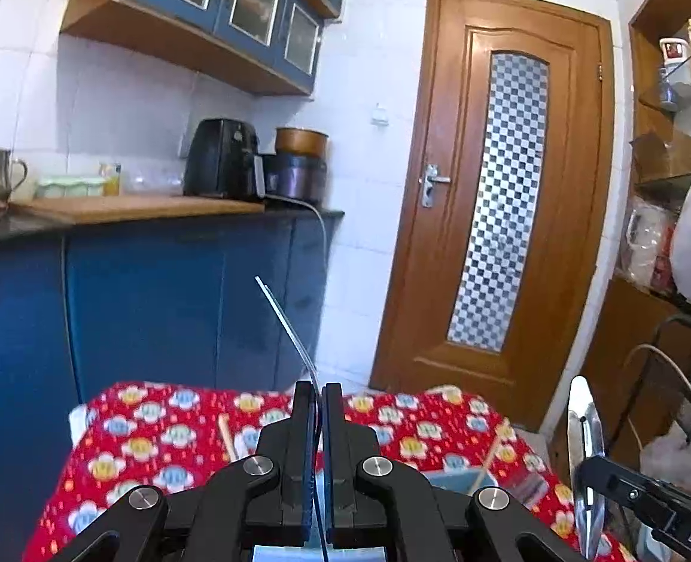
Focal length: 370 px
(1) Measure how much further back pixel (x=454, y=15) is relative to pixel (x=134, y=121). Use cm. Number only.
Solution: 24.0
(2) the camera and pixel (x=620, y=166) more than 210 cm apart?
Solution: no
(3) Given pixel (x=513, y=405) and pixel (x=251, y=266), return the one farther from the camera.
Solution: pixel (x=513, y=405)
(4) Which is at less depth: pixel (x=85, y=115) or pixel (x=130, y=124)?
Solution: pixel (x=85, y=115)
